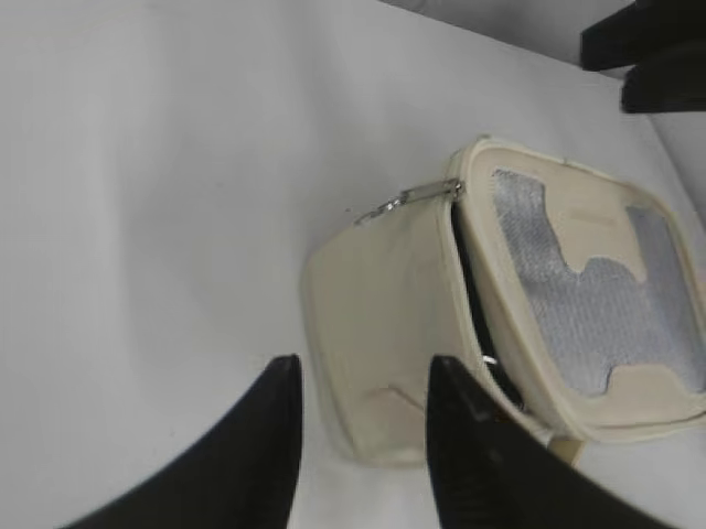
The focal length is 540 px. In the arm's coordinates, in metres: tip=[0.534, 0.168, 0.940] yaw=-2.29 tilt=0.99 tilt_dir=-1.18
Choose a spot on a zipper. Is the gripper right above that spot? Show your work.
Zipper: at (458, 187)
Where the gripper would land: (139, 469)
Gap right in the image ≈ 0.086 m
Gap up in the image ≈ 0.115 m
Image right, in the arm's axes = (cos(yaw), sin(yaw)) = (cos(-2.29), sin(-2.29)) = (-0.659, -0.752)
Image up, in the arm's axes = (-sin(yaw), cos(yaw)) = (0.752, -0.659)
Move = gap right × image right + gap up × image up = 0.086 × (-0.659, -0.752) + 0.115 × (0.752, -0.659) = (0.030, -0.140) m
New position = tip + move = (0.534, 0.168) + (0.030, -0.140) = (0.564, 0.028) m
Distance to move = √(0.030² + (-0.140)²) = 0.143 m
Lined up (within 0.02 m)? 0.143 ≥ 0.02, so no
